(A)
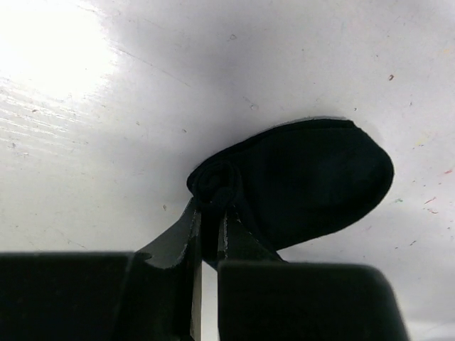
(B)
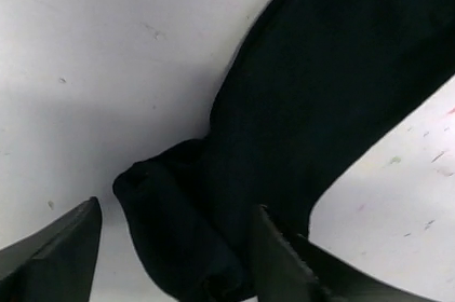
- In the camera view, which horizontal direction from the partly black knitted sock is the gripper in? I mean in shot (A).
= left
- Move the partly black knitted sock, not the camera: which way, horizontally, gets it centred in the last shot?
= left
